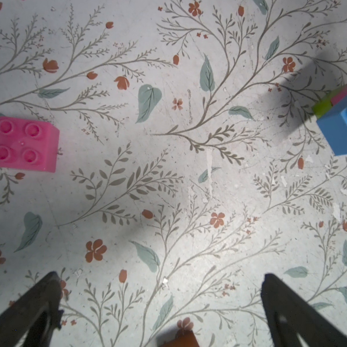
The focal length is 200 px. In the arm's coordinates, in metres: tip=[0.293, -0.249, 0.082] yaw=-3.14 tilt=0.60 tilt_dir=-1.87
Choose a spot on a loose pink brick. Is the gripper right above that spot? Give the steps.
Loose pink brick: at (26, 145)
Spot straight below the gripper: (150, 247)
Offset right in the picture ≈ -0.086 m
Offset up in the picture ≈ 0.071 m
Picture right, in the arm's axes = (cos(yaw), sin(yaw)) = (cos(-3.14), sin(-3.14)) = (-1.000, -0.002)
Picture up, in the arm's axes = (-sin(yaw), cos(yaw)) = (0.002, -1.000)
Move = offset right × picture right + offset up × picture up = -0.086 × (-1.000, -0.002) + 0.071 × (0.002, -1.000) = (0.086, -0.071) m
Target = tip + move = (0.293, -0.249) + (0.086, -0.071) = (0.379, -0.320) m
Distance to move = √(0.086² + (-0.071)²) = 0.112 m
Lined up (within 0.02 m)? 0.112 ≥ 0.02, so no
